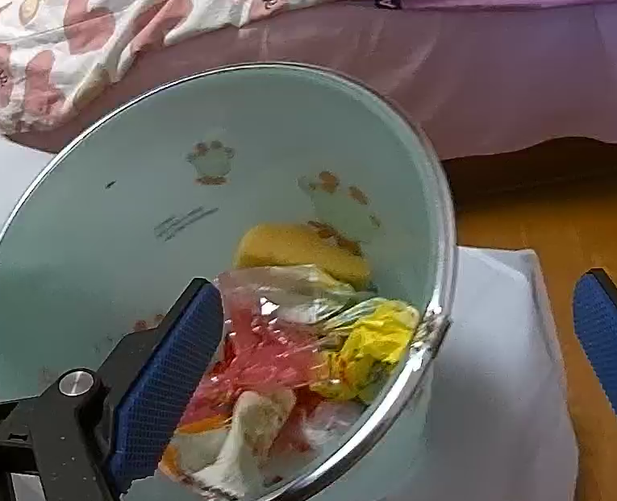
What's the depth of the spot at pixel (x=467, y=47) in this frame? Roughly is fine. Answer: 59 cm
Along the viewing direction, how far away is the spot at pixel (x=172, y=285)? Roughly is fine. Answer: 33 cm
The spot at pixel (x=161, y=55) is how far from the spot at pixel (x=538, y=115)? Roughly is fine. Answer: 56 cm
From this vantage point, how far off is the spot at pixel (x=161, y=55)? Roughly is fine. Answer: 66 cm
